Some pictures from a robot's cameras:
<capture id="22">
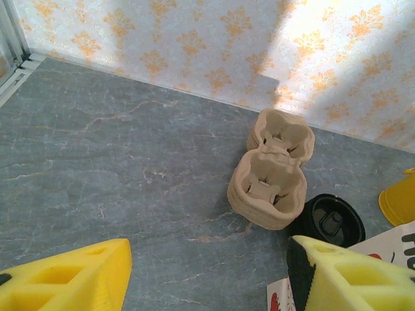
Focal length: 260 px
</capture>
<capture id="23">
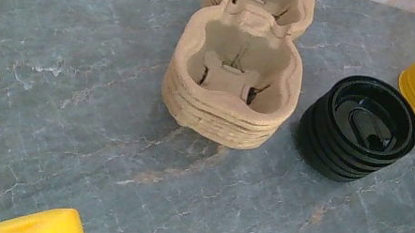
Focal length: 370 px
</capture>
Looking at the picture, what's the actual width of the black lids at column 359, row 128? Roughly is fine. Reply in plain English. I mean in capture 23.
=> Probably around 0.11 m.
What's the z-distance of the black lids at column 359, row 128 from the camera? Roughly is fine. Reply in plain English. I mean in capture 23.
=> Roughly 0.35 m from the viewpoint.
